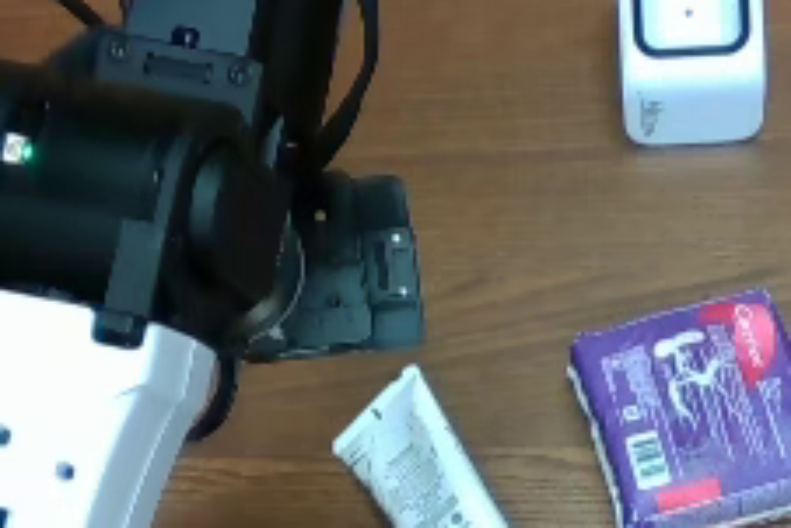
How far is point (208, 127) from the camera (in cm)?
41.2
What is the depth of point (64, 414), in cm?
40.1
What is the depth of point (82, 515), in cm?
40.4
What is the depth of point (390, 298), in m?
0.61
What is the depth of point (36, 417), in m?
0.40
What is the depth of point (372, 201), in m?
0.62
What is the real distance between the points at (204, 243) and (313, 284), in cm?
17.5
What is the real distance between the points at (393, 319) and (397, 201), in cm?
4.7
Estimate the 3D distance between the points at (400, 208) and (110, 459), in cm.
24.3
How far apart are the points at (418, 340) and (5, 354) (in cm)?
22.9
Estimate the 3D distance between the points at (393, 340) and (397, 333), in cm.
0.3
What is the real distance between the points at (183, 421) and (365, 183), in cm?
20.8
